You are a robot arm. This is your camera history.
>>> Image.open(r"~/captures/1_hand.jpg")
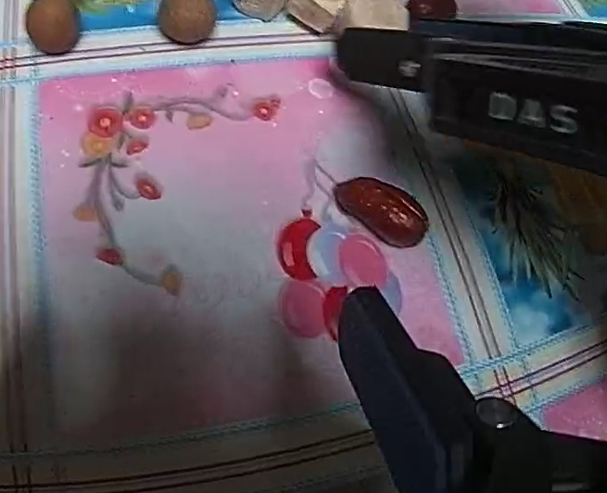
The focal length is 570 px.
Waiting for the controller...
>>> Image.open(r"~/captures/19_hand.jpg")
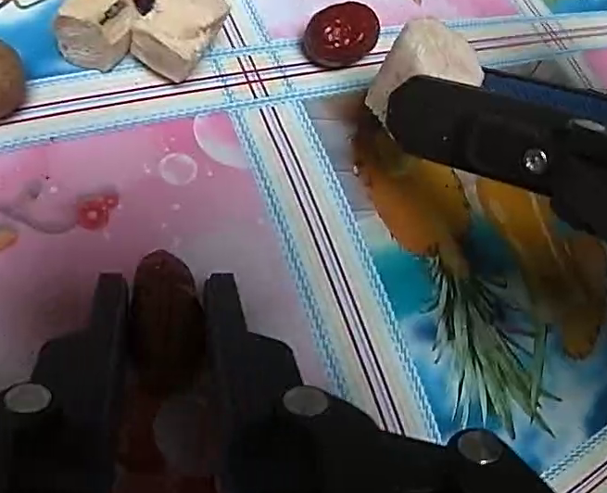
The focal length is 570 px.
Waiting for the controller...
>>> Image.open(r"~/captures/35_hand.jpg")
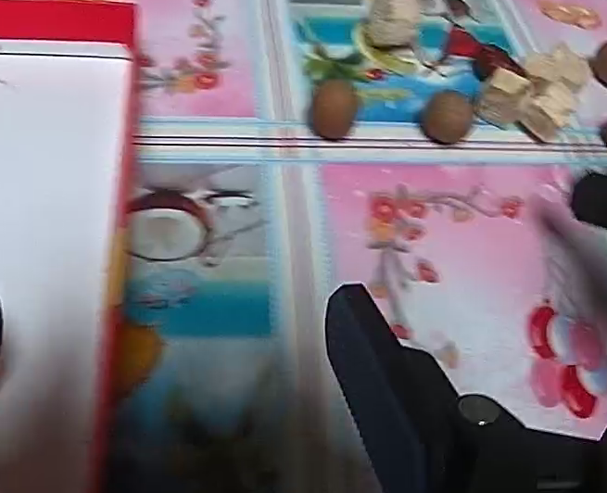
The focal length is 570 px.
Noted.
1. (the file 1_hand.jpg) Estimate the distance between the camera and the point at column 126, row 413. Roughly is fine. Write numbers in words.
Fourteen centimetres.
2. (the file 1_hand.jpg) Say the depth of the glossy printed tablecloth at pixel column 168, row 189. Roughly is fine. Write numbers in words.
Seventeen centimetres.
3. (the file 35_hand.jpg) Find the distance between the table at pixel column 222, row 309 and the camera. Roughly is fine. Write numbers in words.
Eighteen centimetres.
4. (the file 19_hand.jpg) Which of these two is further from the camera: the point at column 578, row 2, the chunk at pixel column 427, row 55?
The point at column 578, row 2.
